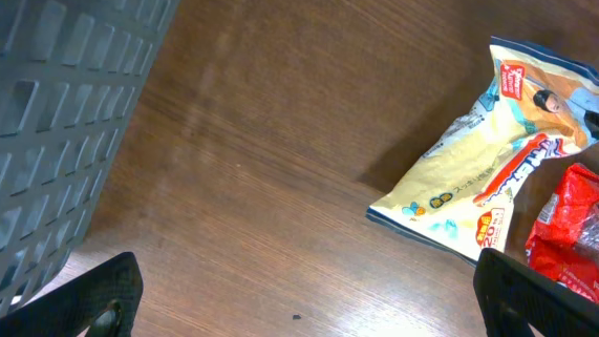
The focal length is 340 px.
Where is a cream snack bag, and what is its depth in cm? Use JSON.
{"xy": [548, 109], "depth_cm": 23.6}
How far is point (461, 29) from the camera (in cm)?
31.4
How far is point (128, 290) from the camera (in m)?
0.090
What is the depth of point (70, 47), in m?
0.165
